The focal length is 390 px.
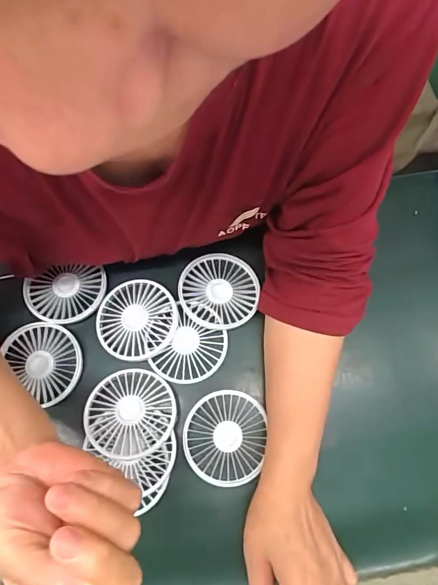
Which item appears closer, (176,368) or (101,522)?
(101,522)

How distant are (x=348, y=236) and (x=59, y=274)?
0.310 meters

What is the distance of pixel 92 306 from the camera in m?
0.426

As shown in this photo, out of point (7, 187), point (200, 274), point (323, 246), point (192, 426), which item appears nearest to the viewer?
point (7, 187)

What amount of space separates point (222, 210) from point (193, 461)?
0.801 ft

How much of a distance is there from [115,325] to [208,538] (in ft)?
0.749

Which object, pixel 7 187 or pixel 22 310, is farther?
pixel 22 310

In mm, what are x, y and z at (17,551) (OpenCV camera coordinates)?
(-106, 136, 206)

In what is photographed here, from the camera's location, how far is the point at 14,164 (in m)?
0.239

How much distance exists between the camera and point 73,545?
193 mm

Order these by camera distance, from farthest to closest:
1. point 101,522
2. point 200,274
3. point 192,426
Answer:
point 200,274 → point 192,426 → point 101,522

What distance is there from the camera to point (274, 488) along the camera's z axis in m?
0.347

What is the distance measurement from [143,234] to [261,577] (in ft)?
1.027

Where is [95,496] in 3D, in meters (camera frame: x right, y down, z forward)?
(-0.067, 0.111, 0.212)

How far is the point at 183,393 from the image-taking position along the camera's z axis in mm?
408

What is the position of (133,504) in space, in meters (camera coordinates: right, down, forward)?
(-0.050, 0.123, 0.226)

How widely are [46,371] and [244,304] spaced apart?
22.2 centimetres

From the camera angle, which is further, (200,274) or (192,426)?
(200,274)

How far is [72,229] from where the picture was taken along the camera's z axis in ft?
1.006

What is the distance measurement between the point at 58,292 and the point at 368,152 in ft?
1.118

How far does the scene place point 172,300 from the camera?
0.423 m

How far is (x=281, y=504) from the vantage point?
33.9cm

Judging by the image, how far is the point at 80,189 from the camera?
10.59 inches
